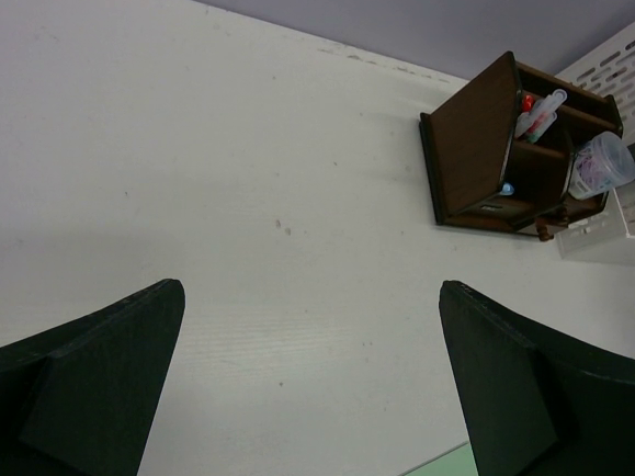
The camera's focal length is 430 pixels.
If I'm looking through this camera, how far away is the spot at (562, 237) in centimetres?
57.4 cm

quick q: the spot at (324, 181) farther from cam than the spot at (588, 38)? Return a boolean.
false

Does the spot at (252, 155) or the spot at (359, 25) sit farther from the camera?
the spot at (359, 25)

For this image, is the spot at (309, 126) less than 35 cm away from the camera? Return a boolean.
false

